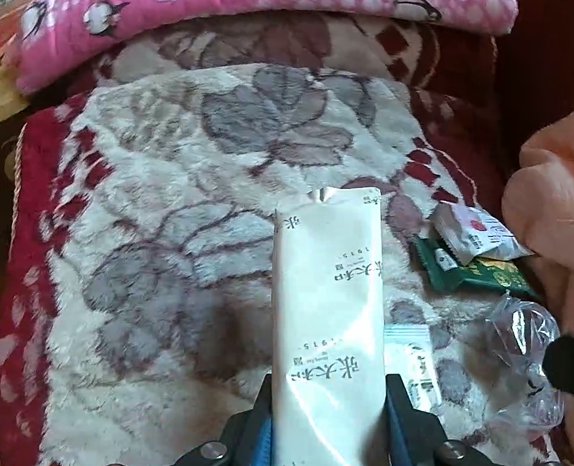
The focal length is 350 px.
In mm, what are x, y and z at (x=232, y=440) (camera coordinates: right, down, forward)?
(-16, 53, 79)

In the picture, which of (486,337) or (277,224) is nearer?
(277,224)

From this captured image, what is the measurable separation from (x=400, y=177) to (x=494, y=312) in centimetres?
13.6

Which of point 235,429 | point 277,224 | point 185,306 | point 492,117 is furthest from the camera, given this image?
point 492,117

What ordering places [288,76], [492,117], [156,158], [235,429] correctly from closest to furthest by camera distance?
[235,429] < [156,158] < [288,76] < [492,117]

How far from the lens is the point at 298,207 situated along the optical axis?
0.150 metres

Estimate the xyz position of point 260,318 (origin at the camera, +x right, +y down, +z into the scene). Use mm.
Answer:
(-14, 42, 171)

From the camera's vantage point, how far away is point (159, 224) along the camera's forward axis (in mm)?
216

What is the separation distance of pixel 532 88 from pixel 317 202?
33.8 centimetres

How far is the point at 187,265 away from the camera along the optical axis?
0.199 meters

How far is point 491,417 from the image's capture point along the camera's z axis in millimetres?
151

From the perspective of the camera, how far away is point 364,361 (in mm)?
100

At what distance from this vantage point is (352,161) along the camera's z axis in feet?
0.906

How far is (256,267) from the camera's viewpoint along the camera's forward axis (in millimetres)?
199

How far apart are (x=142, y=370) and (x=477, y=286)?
0.661 ft

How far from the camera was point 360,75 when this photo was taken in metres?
0.311

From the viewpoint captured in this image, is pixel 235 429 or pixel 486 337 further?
pixel 486 337

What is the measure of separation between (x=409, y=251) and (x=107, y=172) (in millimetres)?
232

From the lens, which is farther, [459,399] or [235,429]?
[459,399]

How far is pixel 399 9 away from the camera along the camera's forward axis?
269 mm

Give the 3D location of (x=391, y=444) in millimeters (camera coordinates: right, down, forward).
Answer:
(29, 60, 83)

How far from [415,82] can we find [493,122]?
0.102 meters

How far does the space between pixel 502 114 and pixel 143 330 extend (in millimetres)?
419
